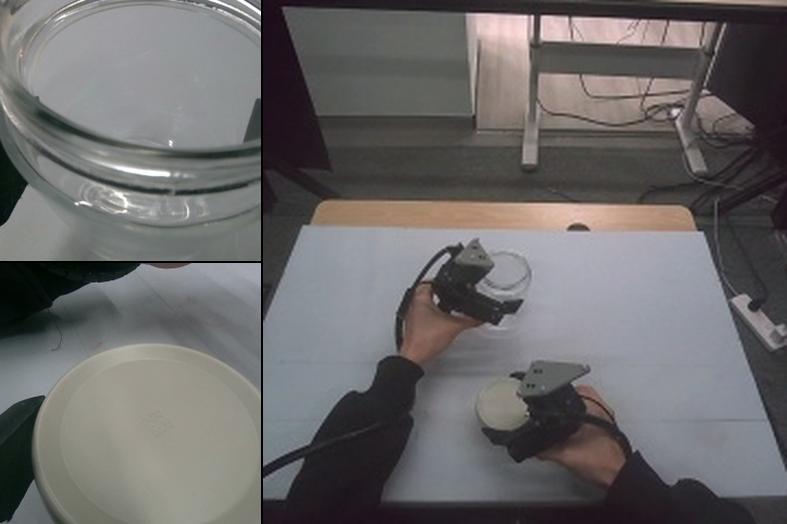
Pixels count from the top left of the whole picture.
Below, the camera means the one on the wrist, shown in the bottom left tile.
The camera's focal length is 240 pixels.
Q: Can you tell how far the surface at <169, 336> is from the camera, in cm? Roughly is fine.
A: 20 centimetres
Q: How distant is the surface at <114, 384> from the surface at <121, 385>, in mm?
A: 2 millimetres
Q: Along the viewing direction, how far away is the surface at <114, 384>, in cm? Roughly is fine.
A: 8 centimetres
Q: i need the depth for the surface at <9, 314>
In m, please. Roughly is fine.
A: 0.19 metres
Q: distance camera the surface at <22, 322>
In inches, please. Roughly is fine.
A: 9 inches
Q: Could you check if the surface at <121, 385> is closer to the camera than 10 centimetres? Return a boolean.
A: true
